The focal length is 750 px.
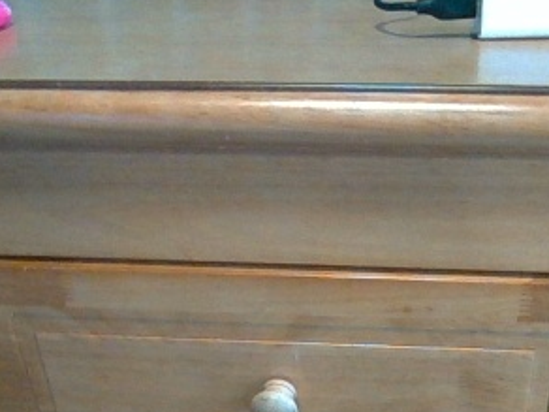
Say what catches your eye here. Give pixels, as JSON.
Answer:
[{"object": "nightstand", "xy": [267, 32]}]

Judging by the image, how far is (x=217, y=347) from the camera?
15.97 inches

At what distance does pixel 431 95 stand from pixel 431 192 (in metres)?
0.046

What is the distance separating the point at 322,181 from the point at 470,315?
103 millimetres

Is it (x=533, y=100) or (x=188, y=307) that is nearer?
(x=533, y=100)

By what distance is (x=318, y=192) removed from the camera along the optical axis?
0.357 metres

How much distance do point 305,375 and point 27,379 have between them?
0.165 m

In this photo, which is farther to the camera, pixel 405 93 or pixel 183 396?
pixel 183 396

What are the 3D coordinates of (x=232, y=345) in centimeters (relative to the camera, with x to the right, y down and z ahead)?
(-2.2, 7.6, 40.3)

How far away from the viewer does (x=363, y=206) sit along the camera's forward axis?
0.356 metres

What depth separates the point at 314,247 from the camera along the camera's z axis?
0.371 m

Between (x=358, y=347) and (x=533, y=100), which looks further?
(x=358, y=347)

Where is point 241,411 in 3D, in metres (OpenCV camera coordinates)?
(-0.019, 0.118, 0.423)

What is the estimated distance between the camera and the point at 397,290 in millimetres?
371

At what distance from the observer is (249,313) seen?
39.2cm

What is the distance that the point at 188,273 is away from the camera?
1.278 feet

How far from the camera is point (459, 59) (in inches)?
14.60

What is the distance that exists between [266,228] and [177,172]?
5.0 centimetres
